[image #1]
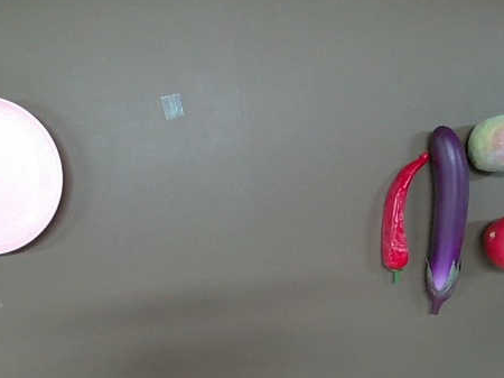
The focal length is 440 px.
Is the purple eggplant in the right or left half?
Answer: Right
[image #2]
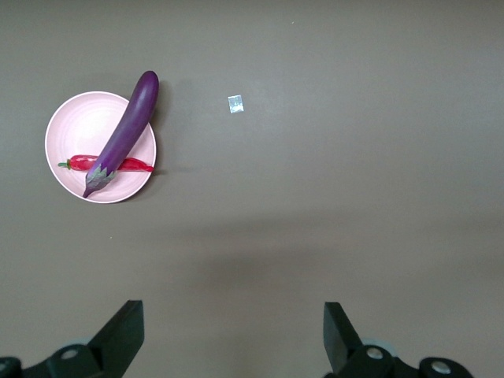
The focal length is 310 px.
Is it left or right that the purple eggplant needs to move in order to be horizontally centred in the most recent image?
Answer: Right
